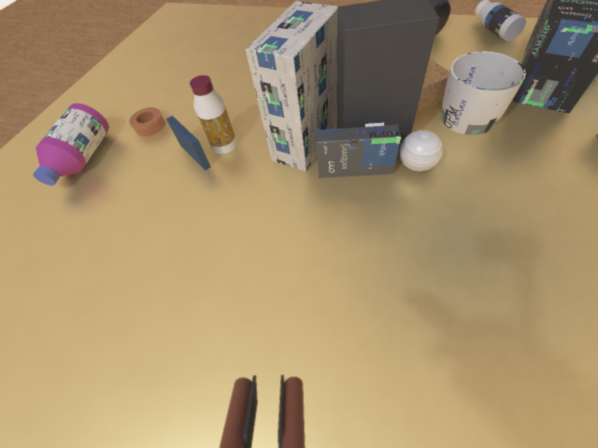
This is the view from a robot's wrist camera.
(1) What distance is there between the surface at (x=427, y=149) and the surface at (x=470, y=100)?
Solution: 4.2 inches
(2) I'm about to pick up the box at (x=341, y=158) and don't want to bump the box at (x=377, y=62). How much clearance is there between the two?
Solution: 0.7 inches
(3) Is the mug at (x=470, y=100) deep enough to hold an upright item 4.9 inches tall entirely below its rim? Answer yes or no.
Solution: no
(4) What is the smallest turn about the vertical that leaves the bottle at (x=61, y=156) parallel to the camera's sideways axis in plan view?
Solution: 82°
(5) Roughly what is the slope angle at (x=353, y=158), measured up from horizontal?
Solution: 90°
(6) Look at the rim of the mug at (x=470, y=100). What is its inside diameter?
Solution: 3.6 inches
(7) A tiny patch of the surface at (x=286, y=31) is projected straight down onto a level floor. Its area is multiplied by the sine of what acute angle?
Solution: 90°
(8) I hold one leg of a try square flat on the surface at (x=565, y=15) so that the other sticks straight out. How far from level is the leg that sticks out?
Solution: 90°
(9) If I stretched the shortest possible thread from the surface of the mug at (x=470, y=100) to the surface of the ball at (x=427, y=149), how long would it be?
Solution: 2.6 inches
